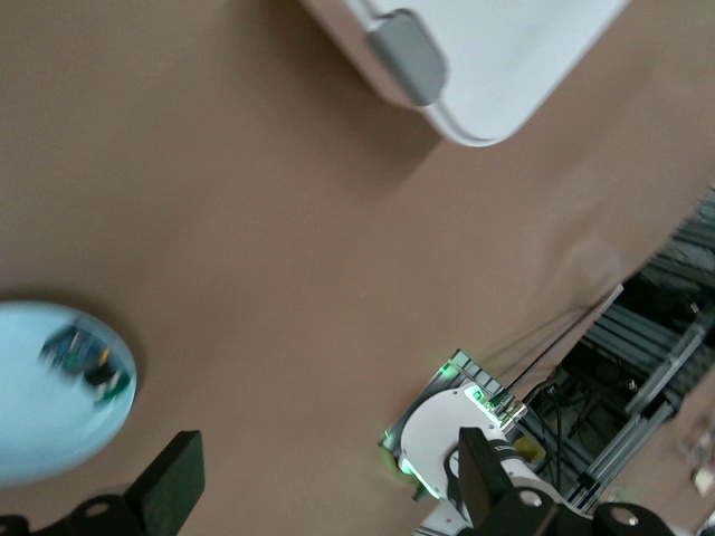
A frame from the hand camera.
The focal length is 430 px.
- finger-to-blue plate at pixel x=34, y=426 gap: 16.6 inches
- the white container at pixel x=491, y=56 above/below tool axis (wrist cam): Up: 8.4 inches
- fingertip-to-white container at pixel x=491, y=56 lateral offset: Right: 4.3 inches
